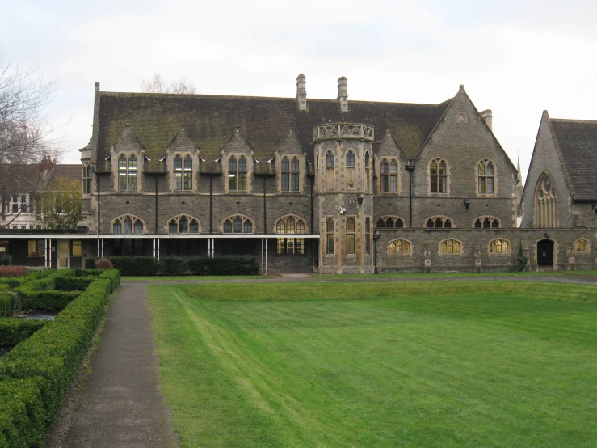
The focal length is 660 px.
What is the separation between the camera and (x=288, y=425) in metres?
10.2

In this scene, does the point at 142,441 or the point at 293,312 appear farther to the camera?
the point at 293,312

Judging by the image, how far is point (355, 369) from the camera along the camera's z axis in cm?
1567

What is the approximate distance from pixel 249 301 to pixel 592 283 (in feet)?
54.7

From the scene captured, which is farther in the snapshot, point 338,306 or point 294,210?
point 294,210

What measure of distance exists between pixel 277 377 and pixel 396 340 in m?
5.46

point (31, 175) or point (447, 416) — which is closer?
point (447, 416)

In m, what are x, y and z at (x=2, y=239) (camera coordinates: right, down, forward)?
(-19.24, 1.02, 42.69)

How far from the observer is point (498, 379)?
14602 millimetres

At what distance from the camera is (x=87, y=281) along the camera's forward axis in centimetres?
2714

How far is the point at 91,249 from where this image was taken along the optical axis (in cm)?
4288

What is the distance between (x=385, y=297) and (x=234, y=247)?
15.7 metres

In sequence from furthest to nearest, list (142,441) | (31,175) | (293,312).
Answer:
(31,175) → (293,312) → (142,441)

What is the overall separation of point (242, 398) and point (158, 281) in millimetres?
23689

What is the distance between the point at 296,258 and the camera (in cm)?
4462

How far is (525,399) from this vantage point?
517 inches

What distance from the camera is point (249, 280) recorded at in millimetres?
35188

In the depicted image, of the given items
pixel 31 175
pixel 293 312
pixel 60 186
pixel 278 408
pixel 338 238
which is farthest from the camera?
pixel 60 186

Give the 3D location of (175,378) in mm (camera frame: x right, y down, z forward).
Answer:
(-2341, 2934, 12539)

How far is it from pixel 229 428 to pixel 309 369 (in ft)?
20.4

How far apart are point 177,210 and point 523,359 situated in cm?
3102

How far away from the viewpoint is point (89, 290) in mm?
21516

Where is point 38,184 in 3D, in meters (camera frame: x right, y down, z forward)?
(-23.84, -3.59, 60.28)
